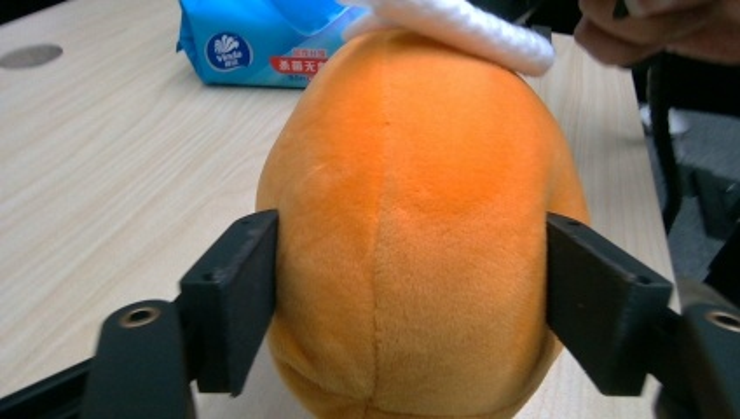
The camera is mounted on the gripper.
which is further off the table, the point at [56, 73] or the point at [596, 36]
point at [596, 36]
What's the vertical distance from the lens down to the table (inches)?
6.5
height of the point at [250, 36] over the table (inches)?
1.8
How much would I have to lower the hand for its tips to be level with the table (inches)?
3.0
